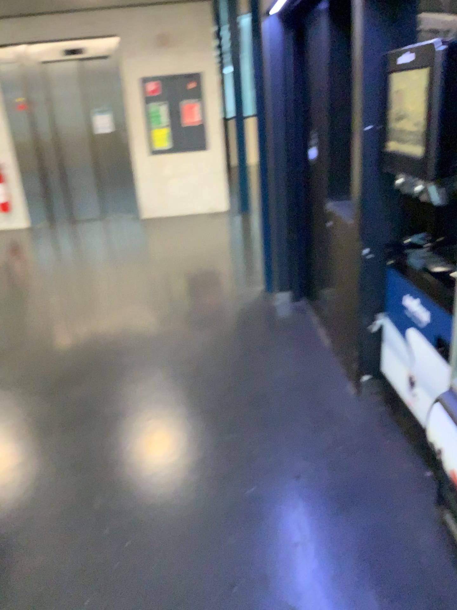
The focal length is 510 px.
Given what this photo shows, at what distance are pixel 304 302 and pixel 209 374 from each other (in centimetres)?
114

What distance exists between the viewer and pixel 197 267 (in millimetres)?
4895

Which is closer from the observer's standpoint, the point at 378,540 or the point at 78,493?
the point at 378,540

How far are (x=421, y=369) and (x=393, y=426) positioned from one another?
0.53 m

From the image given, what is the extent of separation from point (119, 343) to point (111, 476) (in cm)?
135

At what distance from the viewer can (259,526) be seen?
1.80m

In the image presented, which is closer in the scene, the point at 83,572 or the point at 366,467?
the point at 83,572

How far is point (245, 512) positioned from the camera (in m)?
1.87

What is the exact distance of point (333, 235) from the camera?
2.60m

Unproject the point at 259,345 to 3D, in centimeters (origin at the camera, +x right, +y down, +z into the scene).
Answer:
(20, 29, 319)

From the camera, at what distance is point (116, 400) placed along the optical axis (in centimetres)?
269

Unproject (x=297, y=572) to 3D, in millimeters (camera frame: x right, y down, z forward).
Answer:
(221, 861, 1611)

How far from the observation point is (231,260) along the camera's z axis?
498 cm

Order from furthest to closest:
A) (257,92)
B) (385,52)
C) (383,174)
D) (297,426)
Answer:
(257,92) > (297,426) > (383,174) > (385,52)

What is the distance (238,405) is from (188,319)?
1227 mm

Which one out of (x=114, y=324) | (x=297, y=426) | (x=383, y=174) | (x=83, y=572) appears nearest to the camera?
(x=83, y=572)

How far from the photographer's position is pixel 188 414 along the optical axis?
2.51m

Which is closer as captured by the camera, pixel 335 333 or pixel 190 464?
pixel 190 464

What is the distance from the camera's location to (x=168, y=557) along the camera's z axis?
5.59 feet

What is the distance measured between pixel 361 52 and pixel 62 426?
2.13m

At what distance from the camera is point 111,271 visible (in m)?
4.96

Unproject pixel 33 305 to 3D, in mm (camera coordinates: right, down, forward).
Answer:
(-1592, 55, 4195)

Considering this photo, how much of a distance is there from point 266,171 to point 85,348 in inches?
65.3
